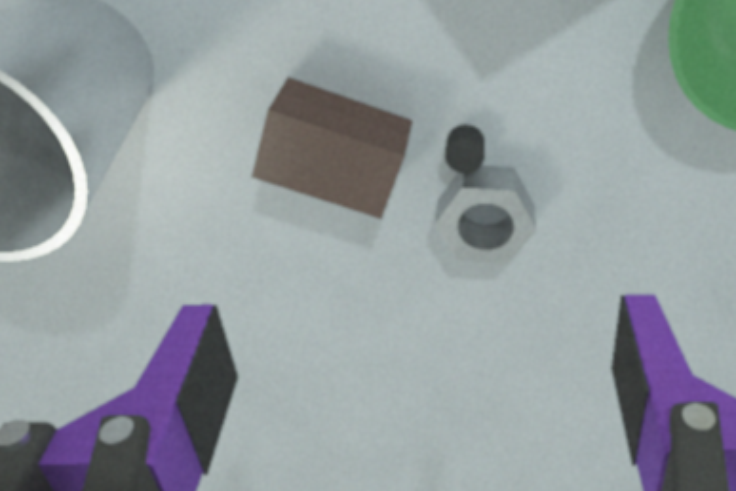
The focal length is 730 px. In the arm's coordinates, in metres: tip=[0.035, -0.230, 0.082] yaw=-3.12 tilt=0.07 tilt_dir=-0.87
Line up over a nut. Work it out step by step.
Nut: at (493, 235)
Spot straight below the gripper: (462, 16)
Offset right in the picture ≈ 0.012 m
Offset up in the picture ≈ -0.098 m
Picture right, in the arm's axes = (cos(yaw), sin(yaw)) = (cos(-3.12), sin(-3.12)) = (-1.000, -0.022)
Picture up, in the arm's axes = (-sin(yaw), cos(yaw)) = (0.022, -1.000)
Move = offset right · picture right + offset up · picture up = 0.012 · (-1.000, -0.022) + (-0.098) · (0.022, -1.000) = (-0.014, 0.098) m
Goal = tip + move = (0.035, -0.230) + (-0.014, 0.098) = (0.021, -0.132) m
Length of the move = √((-0.014)² + 0.098²) = 0.099 m
Lined up already (within 0.02 m)? 0.099 ≥ 0.02, so no
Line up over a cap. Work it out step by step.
Cap: at (464, 149)
Spot straight below the gripper: (462, 16)
Offset right in the picture ≈ 0.000 m
Offset up in the picture ≈ -0.052 m
Picture right, in the arm's axes = (cos(yaw), sin(yaw)) = (cos(-3.12), sin(-3.12)) = (-1.000, -0.022)
Picture up, in the arm's axes = (-sin(yaw), cos(yaw)) = (0.022, -1.000)
Move = offset right · picture right + offset up · picture up = 0.000 · (-1.000, -0.022) + (-0.052) · (0.022, -1.000) = (-0.001, 0.052) m
Goal = tip + move = (0.035, -0.230) + (-0.001, 0.052) = (0.034, -0.178) m
Length of the move = √((-0.001)² + 0.052²) = 0.052 m
Lined up already (within 0.02 m)? 0.052 ≥ 0.02, so no
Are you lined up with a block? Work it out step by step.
Block: at (331, 147)
Spot straight below the gripper: (462, 16)
Offset right in the picture ≈ -0.051 m
Offset up in the picture ≈ -0.041 m
Picture right, in the arm's axes = (cos(yaw), sin(yaw)) = (cos(-3.12), sin(-3.12)) = (-1.000, -0.022)
Picture up, in the arm's axes = (-sin(yaw), cos(yaw)) = (0.022, -1.000)
Move = offset right · picture right + offset up · picture up = -0.051 · (-1.000, -0.022) + (-0.041) · (0.022, -1.000) = (0.050, 0.042) m
Goal = tip + move = (0.035, -0.230) + (0.050, 0.042) = (0.085, -0.188) m
Length of the move = √(0.050² + 0.042²) = 0.065 m
Lined up (within 0.02 m)? 0.065 ≥ 0.02, so no
